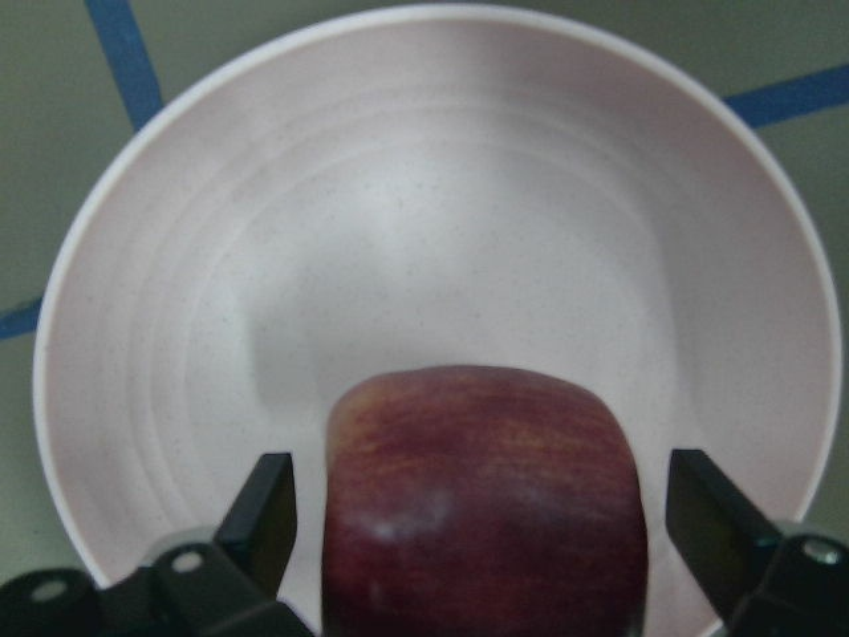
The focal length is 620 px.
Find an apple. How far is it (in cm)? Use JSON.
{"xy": [484, 511], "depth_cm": 11.6}
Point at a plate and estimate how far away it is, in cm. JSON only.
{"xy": [414, 186], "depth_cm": 15.7}
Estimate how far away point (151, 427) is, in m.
0.16
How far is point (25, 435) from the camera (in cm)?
17.4
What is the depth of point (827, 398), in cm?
15.7
